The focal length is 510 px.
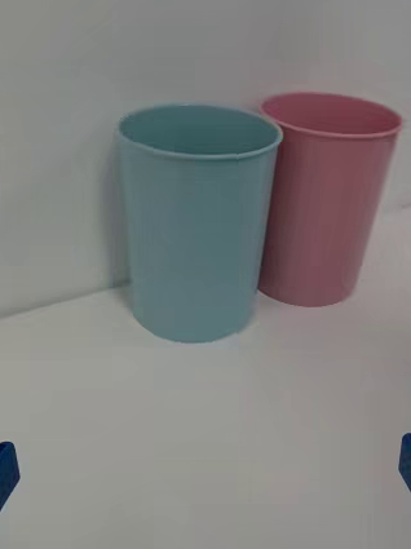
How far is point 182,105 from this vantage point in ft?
1.885

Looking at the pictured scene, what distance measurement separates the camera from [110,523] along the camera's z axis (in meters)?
0.386

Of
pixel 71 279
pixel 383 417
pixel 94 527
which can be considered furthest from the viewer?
pixel 71 279

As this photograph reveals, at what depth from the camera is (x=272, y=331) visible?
0.593 meters

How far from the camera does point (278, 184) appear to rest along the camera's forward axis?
0.575 metres

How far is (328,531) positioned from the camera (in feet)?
1.256

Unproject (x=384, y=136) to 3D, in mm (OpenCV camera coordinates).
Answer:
(184, -142, 528)

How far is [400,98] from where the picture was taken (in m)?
0.747

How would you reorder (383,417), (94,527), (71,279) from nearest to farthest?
(94,527)
(383,417)
(71,279)

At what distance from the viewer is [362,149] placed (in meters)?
0.529

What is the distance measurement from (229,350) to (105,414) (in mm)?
155

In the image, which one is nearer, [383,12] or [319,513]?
[319,513]

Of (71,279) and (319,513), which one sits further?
(71,279)

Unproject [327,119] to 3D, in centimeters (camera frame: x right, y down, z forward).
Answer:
(15.6, -19.7, 65.8)

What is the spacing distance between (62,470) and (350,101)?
534 millimetres

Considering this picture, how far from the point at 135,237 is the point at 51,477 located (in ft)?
0.800

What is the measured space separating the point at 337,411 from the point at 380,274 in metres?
0.277

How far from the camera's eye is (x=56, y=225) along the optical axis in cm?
57.6

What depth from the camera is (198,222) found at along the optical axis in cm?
48.7

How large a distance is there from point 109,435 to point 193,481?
0.300 ft

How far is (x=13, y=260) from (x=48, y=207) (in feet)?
0.236

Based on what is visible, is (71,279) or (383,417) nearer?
(383,417)

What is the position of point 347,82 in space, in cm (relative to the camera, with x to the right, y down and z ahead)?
(18.7, -25.4, 68.5)
